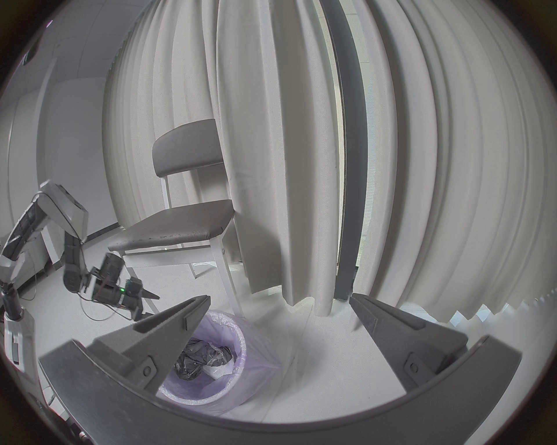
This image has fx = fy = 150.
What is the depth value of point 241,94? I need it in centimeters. 38.6 cm
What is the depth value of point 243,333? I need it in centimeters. 29.2 cm
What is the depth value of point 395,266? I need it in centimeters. 34.0 cm
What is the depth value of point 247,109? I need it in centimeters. 40.9 cm
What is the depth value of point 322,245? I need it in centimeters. 40.5 cm
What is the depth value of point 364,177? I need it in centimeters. 40.3 cm
